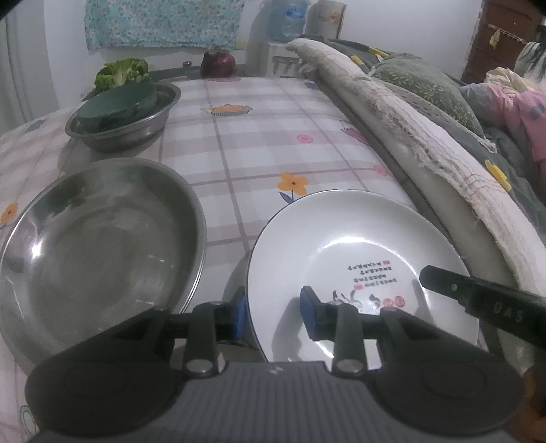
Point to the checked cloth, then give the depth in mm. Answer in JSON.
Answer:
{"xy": [259, 136], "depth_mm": 316}

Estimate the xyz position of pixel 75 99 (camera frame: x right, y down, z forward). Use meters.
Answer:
(-1.484, -0.994, 1.259)

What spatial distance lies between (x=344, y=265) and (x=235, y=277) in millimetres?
86

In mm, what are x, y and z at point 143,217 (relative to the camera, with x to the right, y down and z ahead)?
(-115, -13, 201)

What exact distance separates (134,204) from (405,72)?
55.4cm

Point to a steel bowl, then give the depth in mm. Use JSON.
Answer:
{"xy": [99, 245], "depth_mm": 181}

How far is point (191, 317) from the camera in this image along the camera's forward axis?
90 millimetres

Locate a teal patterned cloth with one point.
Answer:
[163,24]

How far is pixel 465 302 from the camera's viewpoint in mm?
128

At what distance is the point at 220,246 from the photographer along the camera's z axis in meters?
0.202

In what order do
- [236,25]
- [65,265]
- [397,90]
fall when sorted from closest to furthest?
[65,265] < [397,90] < [236,25]

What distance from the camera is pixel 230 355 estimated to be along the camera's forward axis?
0.149m

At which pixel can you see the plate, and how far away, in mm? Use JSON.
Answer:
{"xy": [345, 245], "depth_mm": 208}

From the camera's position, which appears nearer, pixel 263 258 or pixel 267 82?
pixel 263 258

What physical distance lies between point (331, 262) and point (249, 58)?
2.141 metres

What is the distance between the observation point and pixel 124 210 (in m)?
0.203

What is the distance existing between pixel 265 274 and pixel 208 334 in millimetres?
89

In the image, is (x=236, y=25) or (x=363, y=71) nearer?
(x=363, y=71)

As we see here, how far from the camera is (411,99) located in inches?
16.24

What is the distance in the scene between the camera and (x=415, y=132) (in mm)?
315

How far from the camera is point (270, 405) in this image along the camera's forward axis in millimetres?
46
